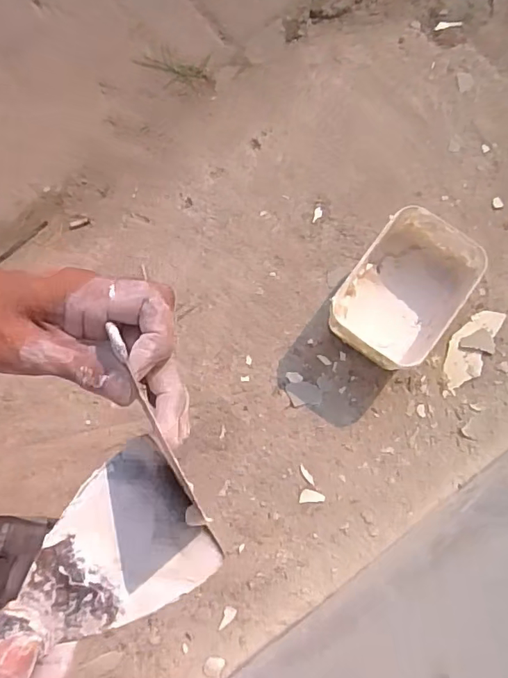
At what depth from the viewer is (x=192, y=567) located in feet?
0.969

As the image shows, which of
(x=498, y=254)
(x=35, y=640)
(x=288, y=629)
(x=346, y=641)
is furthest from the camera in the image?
(x=498, y=254)

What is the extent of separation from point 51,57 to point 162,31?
0.193 m

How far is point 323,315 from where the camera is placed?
0.725 meters

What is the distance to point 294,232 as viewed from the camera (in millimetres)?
752

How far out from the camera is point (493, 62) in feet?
2.662

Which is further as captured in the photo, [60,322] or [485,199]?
[485,199]

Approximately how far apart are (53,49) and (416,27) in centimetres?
60.6

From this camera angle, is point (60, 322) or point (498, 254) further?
point (498, 254)

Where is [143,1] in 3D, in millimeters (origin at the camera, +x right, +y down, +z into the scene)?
(-184, -561, 842)

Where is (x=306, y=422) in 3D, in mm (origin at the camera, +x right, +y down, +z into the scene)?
(73, 116, 703)

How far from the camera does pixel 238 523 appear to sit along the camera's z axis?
686 millimetres

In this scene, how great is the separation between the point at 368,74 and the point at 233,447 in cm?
61.6

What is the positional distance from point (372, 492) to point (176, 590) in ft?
1.471

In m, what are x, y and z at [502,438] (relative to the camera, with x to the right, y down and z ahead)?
(0.341, 0.137, 0.694)

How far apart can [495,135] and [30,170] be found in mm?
724

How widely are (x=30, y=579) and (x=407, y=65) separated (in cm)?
85.7

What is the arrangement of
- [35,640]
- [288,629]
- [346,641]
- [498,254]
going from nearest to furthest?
[35,640]
[346,641]
[288,629]
[498,254]

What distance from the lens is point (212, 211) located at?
772 mm

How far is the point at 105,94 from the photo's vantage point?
2.753 feet

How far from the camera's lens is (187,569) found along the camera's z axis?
29.4cm

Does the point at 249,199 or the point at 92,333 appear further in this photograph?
the point at 249,199

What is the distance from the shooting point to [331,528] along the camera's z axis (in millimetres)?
684
